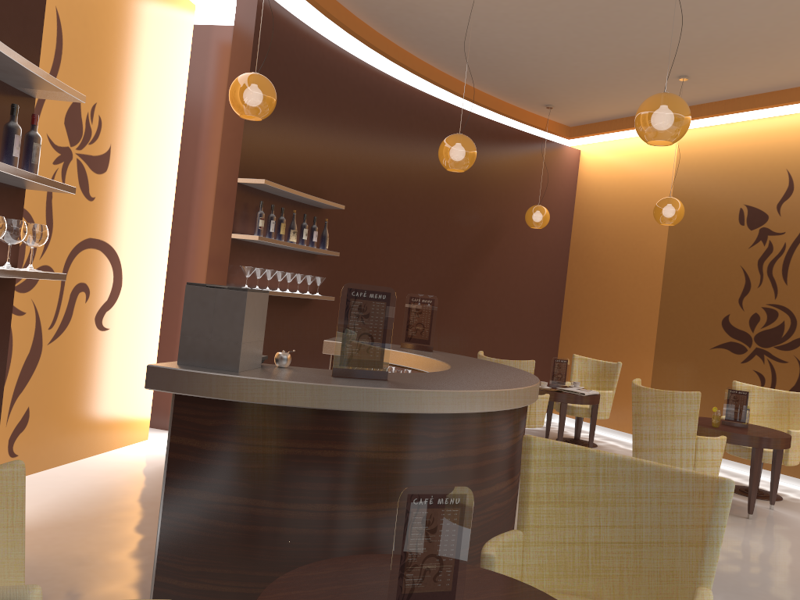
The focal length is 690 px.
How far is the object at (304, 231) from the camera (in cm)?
623.7
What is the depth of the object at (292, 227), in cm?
609.8
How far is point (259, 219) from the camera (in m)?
5.58
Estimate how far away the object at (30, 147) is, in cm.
319.1
